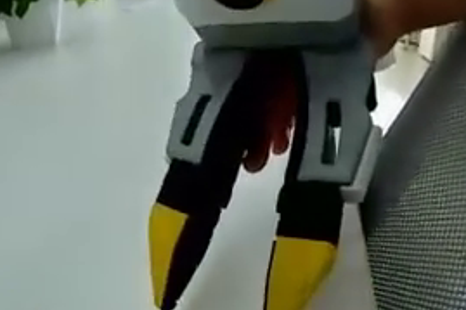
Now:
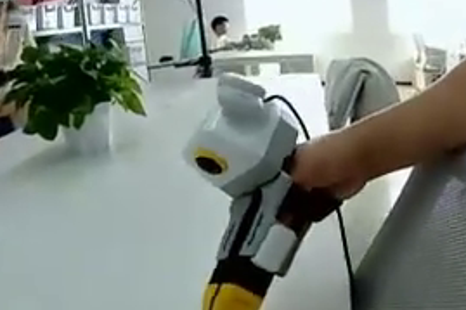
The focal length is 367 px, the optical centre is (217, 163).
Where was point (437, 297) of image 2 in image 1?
out of view
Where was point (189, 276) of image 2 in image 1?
[125, 170]
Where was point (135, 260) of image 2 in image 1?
[57, 150]
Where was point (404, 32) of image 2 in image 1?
out of view
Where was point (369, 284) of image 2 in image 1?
[385, 193]
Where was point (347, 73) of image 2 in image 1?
out of view
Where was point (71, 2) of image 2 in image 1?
out of view
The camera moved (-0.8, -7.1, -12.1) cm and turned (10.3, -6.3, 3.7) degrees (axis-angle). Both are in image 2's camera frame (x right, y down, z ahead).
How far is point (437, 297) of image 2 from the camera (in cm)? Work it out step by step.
Match in image 1: out of view, so can't triangulate
Depth ≈ 24.2 cm
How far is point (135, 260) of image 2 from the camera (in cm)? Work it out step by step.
Match in image 1: (57, 150)
Lens distortion: too large to triangulate
Depth ≈ 46.4 cm
